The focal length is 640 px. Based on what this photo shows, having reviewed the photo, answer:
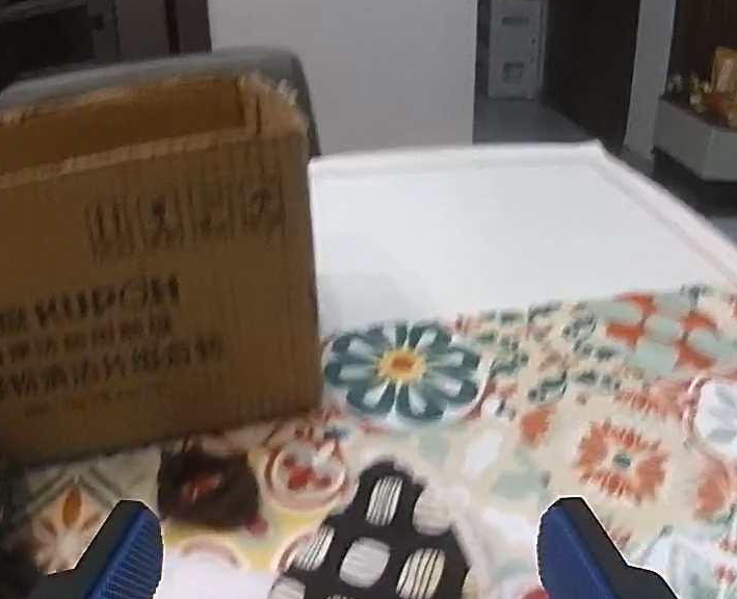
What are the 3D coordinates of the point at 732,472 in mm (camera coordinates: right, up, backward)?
(192, -88, -288)

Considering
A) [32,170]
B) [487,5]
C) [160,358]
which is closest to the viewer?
[160,358]

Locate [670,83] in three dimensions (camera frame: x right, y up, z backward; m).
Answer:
(1.222, 0.884, -2.288)

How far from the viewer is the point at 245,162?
0.815ft

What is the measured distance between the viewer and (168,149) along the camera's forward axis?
236mm

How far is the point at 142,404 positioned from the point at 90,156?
16.5cm

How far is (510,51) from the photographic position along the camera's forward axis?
3383 mm

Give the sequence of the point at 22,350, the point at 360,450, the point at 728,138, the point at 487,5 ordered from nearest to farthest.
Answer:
the point at 22,350 → the point at 360,450 → the point at 728,138 → the point at 487,5

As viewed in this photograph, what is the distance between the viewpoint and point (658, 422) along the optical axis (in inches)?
12.67

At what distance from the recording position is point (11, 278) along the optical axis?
237 millimetres

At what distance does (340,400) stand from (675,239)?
0.341m

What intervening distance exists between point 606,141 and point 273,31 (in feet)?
6.944

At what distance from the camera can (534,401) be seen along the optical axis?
33.9 cm

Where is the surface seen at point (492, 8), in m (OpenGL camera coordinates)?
(0.687, 1.611, -3.248)

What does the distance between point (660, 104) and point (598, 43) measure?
0.709 m

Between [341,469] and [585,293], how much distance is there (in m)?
0.228

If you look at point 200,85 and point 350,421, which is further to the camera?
point 200,85

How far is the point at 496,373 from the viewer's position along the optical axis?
14.19 inches

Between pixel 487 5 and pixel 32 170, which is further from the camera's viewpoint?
pixel 487 5

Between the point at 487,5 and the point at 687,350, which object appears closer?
the point at 687,350

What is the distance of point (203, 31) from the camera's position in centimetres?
126.6

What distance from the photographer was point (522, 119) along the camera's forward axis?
10.597 feet

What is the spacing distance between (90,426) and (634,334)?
32.8cm
